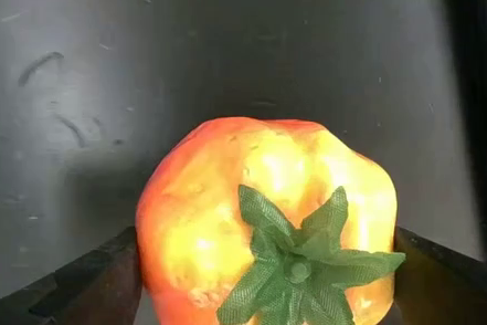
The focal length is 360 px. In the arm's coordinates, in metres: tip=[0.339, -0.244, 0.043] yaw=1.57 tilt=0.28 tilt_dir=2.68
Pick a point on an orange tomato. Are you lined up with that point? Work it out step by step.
Orange tomato: at (267, 243)
Going straight down, the gripper lands at: (274, 248)
Gap right in the picture ≈ -0.007 m
Gap up in the picture ≈ 0.007 m
Picture right, in the arm's axes = (cos(yaw), sin(yaw)) = (cos(1.57), sin(1.57)) = (0.001, 1.000)
Picture up, in the arm's axes = (-sin(yaw), cos(yaw)) = (-1.000, 0.001)
Move = gap right × picture right + gap up × picture up = -0.007 × (0.001, 1.000) + 0.007 × (-1.000, 0.001) = (-0.007, -0.007) m
Target = tip + move = (0.339, -0.244) + (-0.007, -0.007) = (0.332, -0.251) m
Distance to move = √((-0.007)² + (-0.007)²) = 0.010 m
Lined up (within 0.02 m)? 0.010 < 0.02, so yes
